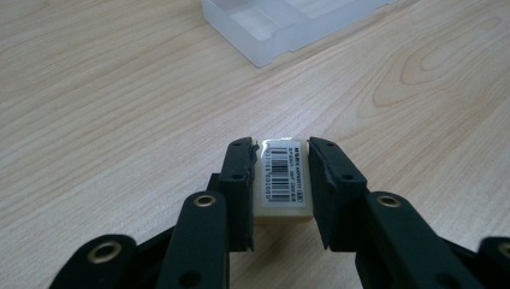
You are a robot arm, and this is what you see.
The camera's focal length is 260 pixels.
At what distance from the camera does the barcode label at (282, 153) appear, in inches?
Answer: approx. 4.1 inches
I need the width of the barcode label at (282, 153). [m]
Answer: approx. 0.014 metres
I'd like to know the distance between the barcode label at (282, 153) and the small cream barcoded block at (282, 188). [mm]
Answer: approx. 16 millimetres
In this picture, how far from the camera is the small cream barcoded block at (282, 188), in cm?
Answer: approx. 9.4 centimetres
